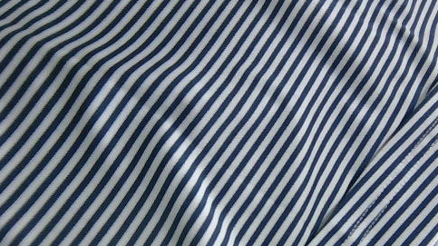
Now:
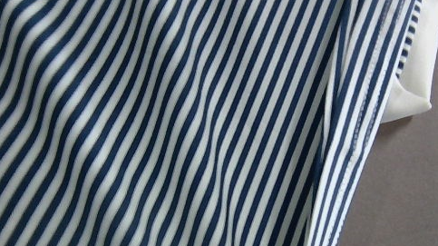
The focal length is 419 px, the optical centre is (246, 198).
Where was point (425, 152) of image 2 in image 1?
out of view
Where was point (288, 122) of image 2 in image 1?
out of view
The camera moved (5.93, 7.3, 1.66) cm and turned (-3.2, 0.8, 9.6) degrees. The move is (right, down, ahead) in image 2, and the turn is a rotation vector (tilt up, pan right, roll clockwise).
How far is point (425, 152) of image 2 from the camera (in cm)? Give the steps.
In image 1: out of view, so can't triangulate
Depth by eye: about 22.2 cm
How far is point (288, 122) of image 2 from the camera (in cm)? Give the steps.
In image 1: out of view, so can't triangulate
Depth by eye: about 19.5 cm
